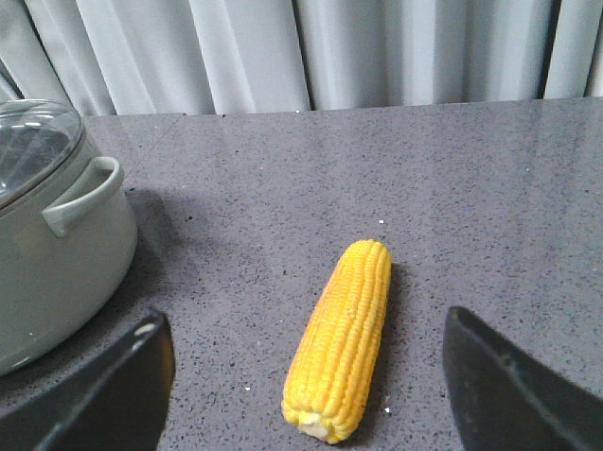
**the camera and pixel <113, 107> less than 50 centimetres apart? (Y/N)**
N

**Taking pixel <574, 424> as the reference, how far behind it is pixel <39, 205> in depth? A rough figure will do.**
around 25 centimetres

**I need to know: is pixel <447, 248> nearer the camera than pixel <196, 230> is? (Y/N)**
Y

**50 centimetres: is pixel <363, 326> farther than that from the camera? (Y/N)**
N

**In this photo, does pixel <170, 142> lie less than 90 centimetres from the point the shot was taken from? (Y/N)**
Y

